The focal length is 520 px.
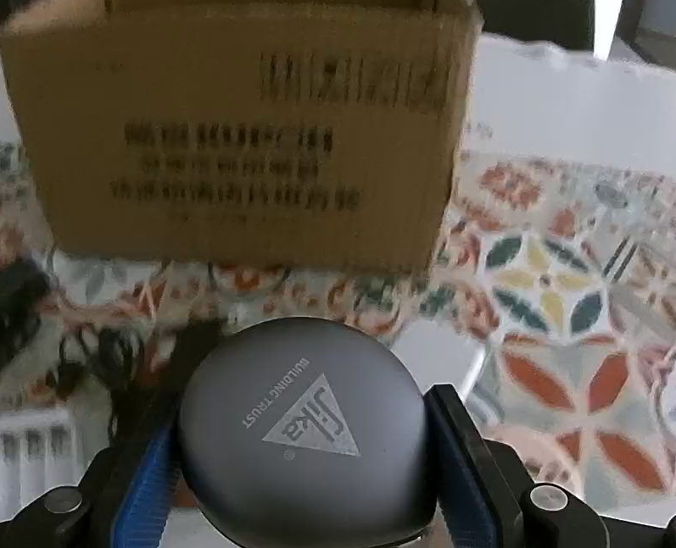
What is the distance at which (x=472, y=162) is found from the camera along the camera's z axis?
399 mm

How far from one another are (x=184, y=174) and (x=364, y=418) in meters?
0.188

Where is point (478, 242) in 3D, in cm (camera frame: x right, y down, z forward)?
(9.2, -2.0, 33.1)

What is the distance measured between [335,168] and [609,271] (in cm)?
20.5

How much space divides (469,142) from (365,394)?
358 millimetres

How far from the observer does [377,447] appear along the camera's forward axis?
0.097 meters

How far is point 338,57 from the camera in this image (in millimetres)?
202

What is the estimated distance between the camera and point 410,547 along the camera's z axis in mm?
198

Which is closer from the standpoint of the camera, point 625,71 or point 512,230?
point 512,230

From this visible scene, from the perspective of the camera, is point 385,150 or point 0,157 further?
point 0,157

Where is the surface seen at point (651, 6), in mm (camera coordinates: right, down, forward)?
(2197, -1812, 2778)

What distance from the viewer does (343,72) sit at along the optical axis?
0.207 meters

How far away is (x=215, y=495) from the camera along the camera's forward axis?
9.2cm

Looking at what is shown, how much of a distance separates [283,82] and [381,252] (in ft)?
0.365

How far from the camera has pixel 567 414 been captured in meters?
0.245

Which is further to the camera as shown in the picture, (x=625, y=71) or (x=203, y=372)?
(x=625, y=71)

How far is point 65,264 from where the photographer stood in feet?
0.983

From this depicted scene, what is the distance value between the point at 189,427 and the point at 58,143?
20.9cm

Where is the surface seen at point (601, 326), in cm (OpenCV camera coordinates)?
(15.9, 3.2, 28.7)

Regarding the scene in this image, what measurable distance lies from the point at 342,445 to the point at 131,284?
232mm

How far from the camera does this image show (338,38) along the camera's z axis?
196 millimetres

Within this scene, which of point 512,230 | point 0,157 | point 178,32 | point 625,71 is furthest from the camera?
point 625,71

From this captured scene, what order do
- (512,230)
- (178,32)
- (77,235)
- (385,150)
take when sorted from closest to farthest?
(178,32)
(385,150)
(77,235)
(512,230)
